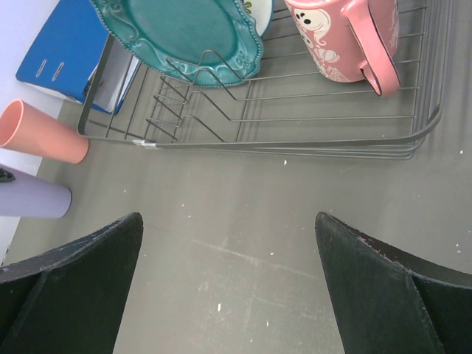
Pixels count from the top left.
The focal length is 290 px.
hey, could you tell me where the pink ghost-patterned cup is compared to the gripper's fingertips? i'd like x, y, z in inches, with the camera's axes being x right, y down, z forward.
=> [4.0, -5.6, 3.7]
